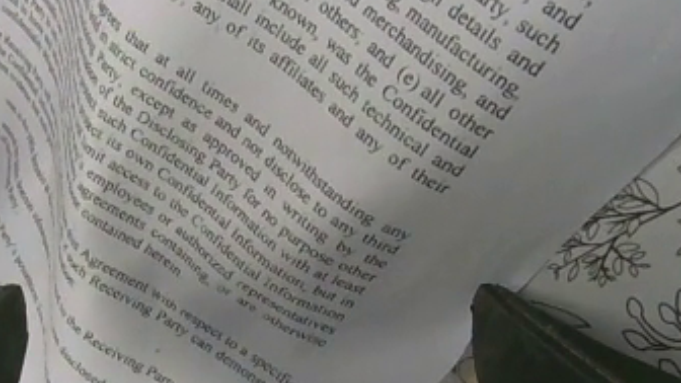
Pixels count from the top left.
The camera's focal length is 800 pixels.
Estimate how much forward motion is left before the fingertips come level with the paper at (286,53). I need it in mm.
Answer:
31 mm.
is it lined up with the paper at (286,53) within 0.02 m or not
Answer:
No.
